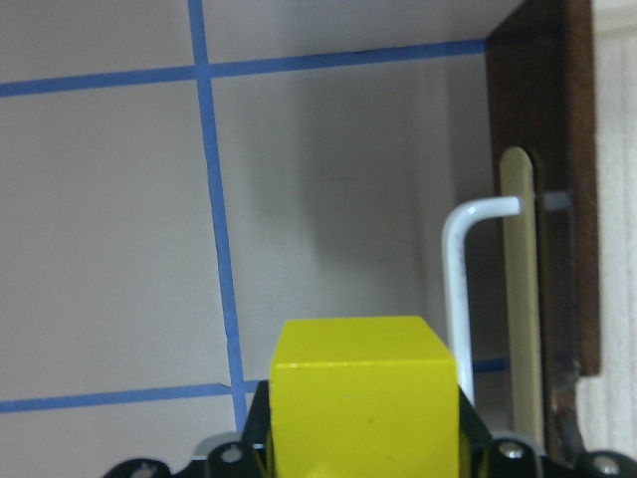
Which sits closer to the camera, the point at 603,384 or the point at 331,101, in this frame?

the point at 603,384

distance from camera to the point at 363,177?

34.3 cm

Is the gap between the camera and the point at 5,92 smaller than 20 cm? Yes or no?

no

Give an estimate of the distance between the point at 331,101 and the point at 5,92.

23.4 cm

